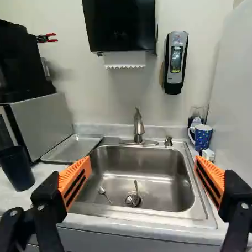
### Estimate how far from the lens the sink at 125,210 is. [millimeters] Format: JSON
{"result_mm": 447}

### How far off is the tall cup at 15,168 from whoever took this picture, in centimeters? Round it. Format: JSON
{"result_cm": 48}

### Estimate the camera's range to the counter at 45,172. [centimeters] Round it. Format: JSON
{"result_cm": 62}

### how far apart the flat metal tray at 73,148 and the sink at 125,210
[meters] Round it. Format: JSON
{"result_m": 0.54}

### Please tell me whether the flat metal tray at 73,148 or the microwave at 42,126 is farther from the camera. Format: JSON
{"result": "flat metal tray"}

